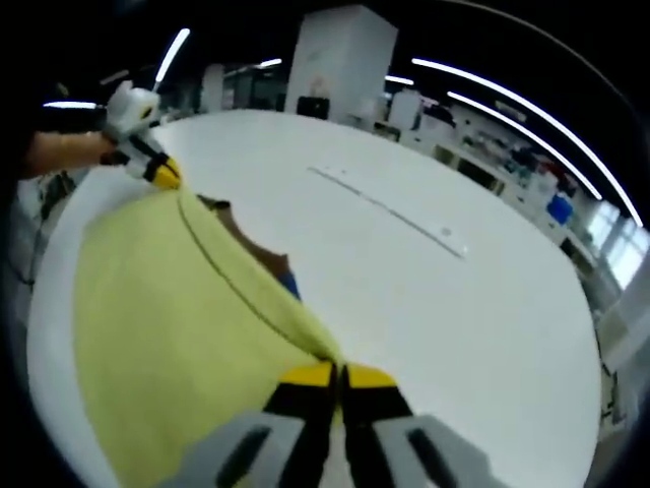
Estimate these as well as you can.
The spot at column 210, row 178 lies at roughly 272 millimeters from the camera.
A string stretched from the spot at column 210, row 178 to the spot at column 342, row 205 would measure 210 millimeters.
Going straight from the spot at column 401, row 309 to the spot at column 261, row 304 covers 103 millimeters.
